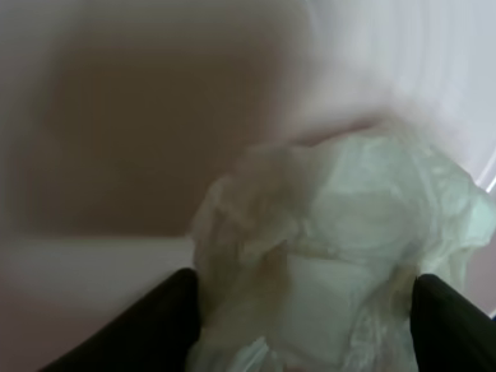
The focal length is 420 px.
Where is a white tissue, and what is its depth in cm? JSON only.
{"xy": [334, 218], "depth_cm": 8.5}
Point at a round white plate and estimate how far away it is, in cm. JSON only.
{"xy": [133, 42], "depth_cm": 9.6}
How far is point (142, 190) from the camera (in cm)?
10.6
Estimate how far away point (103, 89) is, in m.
0.098
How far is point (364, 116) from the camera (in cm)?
11.0
